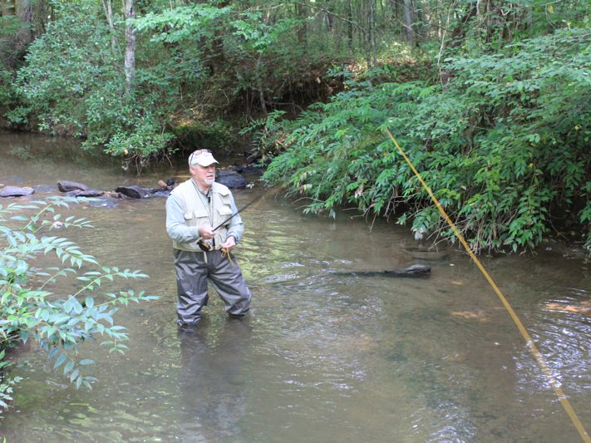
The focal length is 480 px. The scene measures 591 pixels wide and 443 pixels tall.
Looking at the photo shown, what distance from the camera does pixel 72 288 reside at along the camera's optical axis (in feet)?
18.3

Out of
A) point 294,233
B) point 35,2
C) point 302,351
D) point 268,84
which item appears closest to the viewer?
point 302,351

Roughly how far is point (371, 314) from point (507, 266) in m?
2.36

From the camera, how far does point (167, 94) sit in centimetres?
1471

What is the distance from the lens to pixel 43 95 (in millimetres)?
15950

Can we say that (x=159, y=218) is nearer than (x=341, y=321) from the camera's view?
No

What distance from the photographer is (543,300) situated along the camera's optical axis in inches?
207

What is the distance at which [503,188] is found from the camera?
670cm

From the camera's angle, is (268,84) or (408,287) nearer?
(408,287)

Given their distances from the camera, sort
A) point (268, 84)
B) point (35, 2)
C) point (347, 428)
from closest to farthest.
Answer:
point (347, 428) < point (268, 84) < point (35, 2)

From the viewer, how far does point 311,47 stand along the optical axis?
15730 millimetres

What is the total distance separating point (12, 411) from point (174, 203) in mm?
2007

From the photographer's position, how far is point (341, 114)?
29.6 ft

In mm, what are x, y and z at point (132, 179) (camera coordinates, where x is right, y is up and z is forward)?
(-4341, 1108, 12888)

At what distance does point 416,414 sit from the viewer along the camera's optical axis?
3.37 metres

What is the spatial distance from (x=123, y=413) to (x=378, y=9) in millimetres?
23809

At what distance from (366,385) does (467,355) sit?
1.02 m

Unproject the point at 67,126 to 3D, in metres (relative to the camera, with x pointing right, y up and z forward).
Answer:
(-8.30, 3.46, 17.62)

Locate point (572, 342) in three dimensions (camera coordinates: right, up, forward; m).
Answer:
(2.48, -1.09, 4.36)

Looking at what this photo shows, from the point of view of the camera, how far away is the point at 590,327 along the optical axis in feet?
15.2

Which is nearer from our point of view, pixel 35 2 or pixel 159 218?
pixel 159 218

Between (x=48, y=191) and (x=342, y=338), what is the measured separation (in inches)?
367

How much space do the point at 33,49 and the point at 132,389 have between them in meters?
15.5
